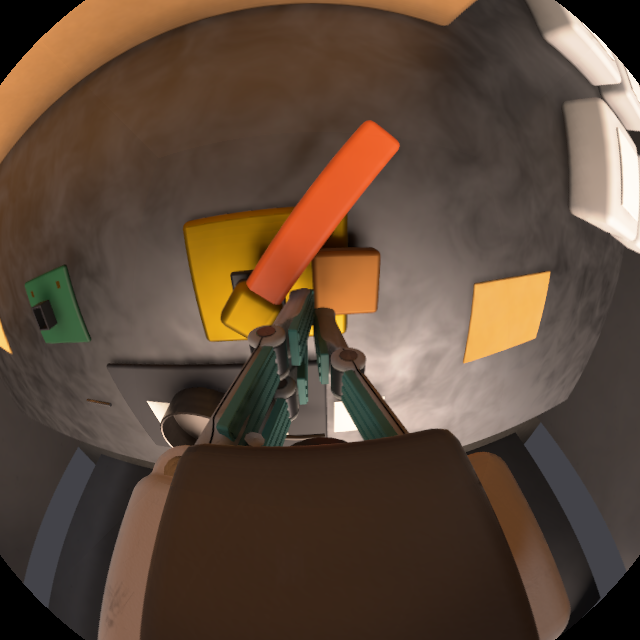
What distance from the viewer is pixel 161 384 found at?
0.22 meters

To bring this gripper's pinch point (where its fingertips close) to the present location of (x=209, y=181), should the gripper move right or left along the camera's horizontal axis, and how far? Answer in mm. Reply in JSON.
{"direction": "left", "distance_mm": 79}

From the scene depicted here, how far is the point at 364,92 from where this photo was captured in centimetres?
12.2

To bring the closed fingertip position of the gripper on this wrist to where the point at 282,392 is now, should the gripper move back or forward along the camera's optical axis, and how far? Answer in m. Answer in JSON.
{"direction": "back", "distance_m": 0.036}

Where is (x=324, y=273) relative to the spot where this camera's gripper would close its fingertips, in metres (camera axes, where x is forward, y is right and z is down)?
(0.026, 0.008, -0.040)

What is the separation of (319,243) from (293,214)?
1.9cm

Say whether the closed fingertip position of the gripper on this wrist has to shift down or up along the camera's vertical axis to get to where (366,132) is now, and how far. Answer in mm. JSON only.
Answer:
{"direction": "up", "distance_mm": 96}

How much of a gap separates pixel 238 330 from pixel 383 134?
0.13 m

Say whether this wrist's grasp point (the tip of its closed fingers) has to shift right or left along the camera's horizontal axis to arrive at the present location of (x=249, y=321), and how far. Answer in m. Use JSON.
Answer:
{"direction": "left", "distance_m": 0.032}

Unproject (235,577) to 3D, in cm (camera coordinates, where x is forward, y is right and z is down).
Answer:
(0.9, -0.6, 1.9)

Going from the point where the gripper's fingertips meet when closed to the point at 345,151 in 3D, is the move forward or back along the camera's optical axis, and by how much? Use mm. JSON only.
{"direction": "back", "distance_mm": 41}

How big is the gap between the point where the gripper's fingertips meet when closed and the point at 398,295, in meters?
0.11

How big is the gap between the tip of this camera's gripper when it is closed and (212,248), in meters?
0.10

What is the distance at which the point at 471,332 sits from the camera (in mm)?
223

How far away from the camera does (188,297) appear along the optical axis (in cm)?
18.9

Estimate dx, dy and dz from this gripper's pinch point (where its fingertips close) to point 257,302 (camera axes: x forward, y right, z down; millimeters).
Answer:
(-12, -27, -17)

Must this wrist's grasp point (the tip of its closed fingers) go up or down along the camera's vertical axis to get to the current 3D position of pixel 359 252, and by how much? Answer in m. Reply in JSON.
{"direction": "up", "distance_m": 0.054}

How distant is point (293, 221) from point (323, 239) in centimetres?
1.7

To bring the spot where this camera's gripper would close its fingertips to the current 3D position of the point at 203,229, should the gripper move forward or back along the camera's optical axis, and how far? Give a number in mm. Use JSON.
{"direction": "forward", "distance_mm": 25}

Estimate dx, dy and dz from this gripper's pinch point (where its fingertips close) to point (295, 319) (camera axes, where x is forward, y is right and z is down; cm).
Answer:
(-3.1, -0.5, -0.9)
